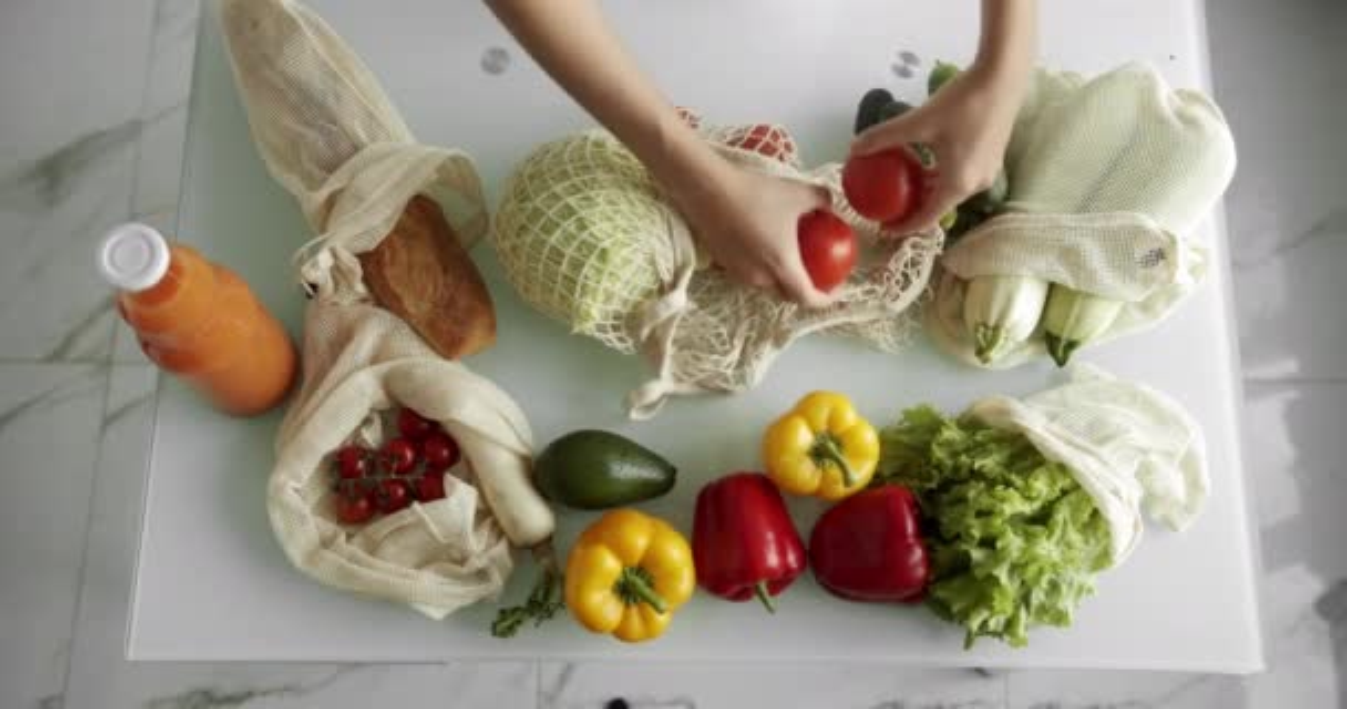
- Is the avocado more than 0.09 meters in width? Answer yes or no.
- No.
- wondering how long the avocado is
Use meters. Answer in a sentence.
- The maximum extent of the avocado is roughly 0.104 meters.
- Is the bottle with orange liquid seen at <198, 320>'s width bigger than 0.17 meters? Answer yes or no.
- No.
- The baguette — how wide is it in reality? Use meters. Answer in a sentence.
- The baguette measures 0.076 meters across.
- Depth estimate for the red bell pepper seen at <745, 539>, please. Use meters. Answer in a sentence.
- From the viewpoint of this photo, the red bell pepper seen at <745, 539> is 1.059 meters away.
